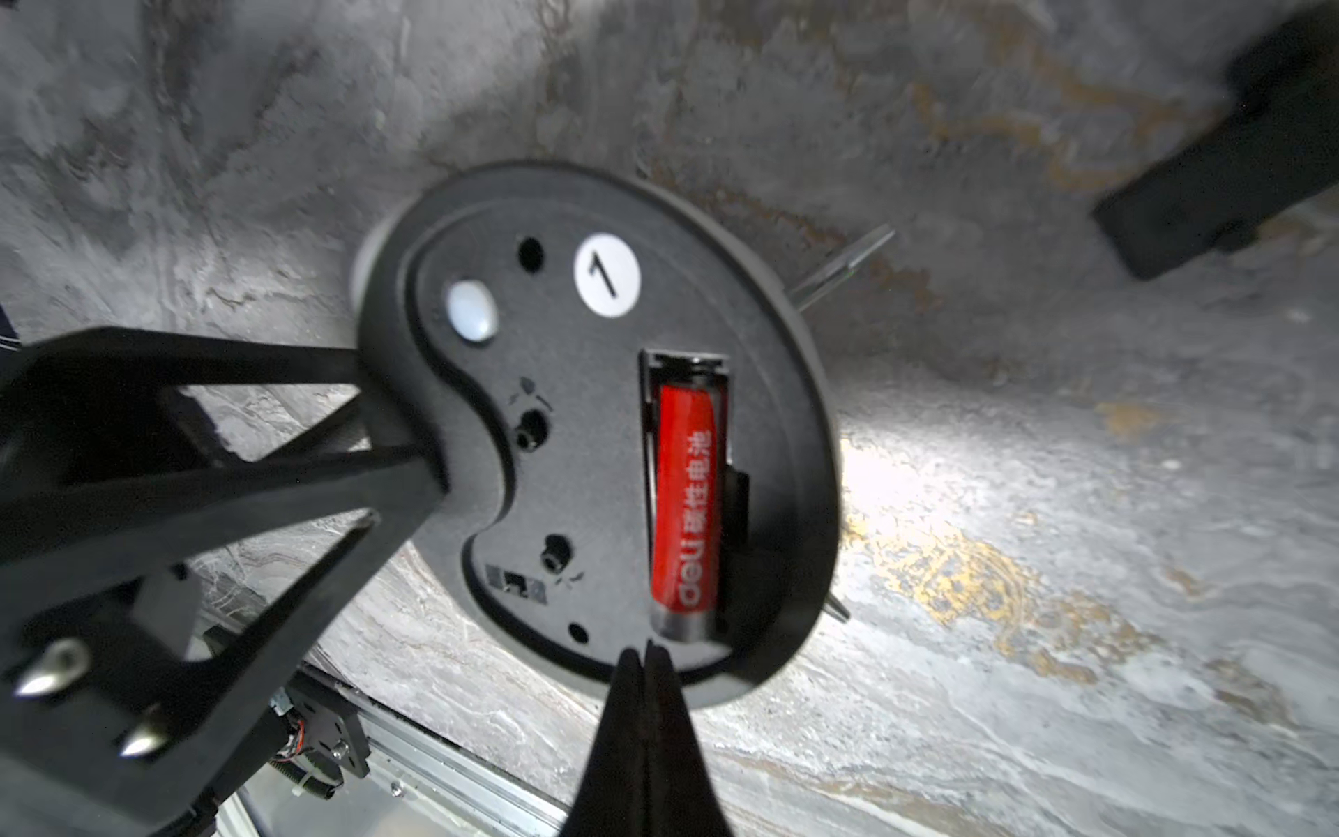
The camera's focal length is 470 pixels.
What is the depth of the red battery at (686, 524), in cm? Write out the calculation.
Real size ≈ 4.9 cm
Opposite edges: (683, 641), (691, 383)
Size in the image = √((691 - 683)² + (641 - 383)²) = 258 px
Depth = focal length · real size / size in the image = 470 · 4.9 / 258 = 8.9 cm
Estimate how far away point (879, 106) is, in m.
0.099
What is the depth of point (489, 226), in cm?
9.1
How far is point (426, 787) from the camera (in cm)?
33.4
